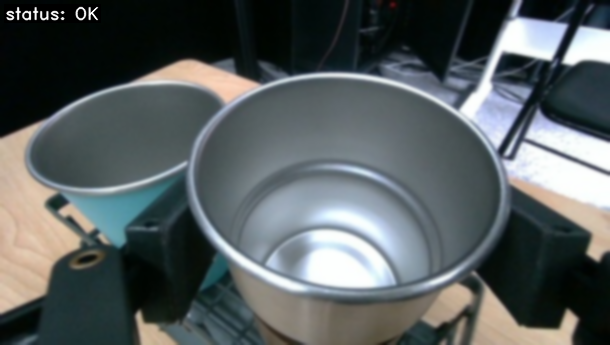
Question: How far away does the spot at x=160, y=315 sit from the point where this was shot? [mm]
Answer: It's 70 mm away.

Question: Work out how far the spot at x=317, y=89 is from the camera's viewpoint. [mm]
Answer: The spot at x=317, y=89 sits about 96 mm away.

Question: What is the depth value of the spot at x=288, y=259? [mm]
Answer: Depth: 121 mm.

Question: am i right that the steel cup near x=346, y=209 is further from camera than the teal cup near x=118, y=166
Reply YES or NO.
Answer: NO

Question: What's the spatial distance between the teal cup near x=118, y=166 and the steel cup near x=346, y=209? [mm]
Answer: Best guess: 138 mm.

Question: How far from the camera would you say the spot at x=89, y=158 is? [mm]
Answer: I'd estimate 163 mm.

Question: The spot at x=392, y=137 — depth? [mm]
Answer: Somewhere near 102 mm.

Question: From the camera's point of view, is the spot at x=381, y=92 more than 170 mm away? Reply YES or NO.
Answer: NO

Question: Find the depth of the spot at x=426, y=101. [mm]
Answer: About 90 mm.

